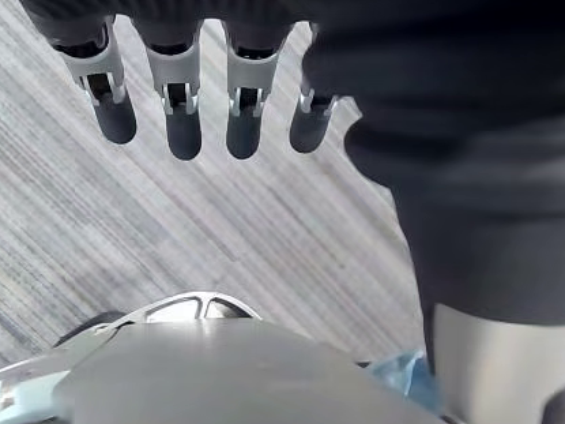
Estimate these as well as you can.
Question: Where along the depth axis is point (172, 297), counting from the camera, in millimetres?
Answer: 558 mm

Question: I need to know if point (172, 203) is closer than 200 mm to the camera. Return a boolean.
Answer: False

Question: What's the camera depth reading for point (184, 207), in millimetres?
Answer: 599 mm

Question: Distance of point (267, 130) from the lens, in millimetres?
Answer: 703 mm

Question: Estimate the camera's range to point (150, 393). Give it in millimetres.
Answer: 91 mm

